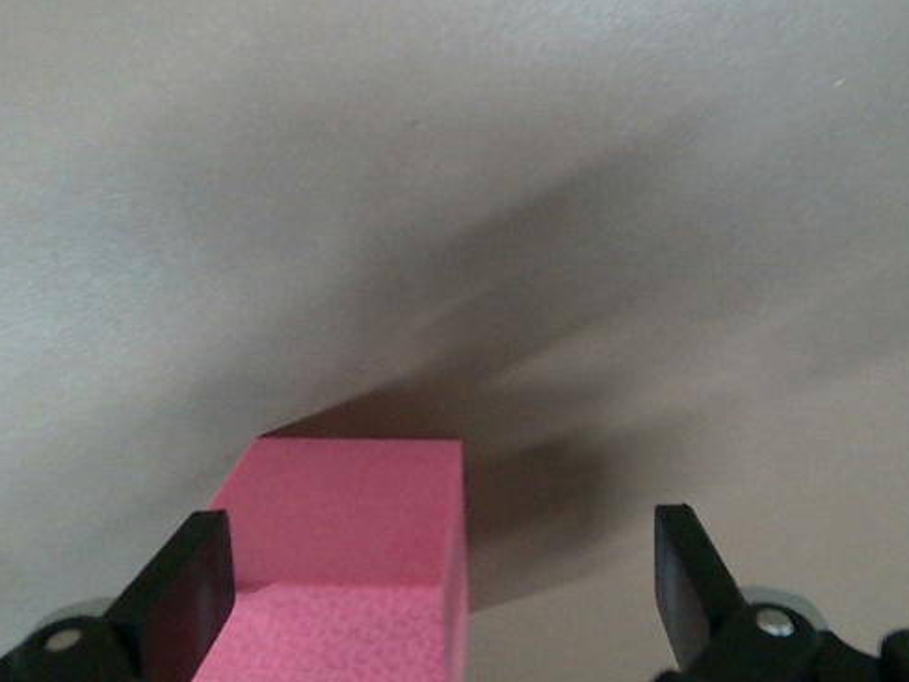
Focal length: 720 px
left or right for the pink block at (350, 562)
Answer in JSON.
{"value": "left"}
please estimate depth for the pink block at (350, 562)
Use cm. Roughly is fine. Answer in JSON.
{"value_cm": 15}
